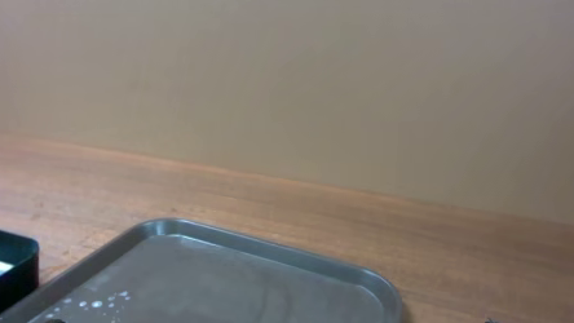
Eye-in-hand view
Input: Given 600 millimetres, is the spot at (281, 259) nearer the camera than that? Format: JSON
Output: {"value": true}
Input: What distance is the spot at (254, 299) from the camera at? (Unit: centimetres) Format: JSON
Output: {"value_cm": 38.5}
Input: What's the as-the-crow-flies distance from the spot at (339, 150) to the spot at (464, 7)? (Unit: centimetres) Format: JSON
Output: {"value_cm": 23.9}
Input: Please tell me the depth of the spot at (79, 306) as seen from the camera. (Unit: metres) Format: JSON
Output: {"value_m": 0.358}
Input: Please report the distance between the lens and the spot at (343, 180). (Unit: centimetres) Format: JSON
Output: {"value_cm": 63.4}
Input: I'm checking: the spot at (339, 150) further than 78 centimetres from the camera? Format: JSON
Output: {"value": false}
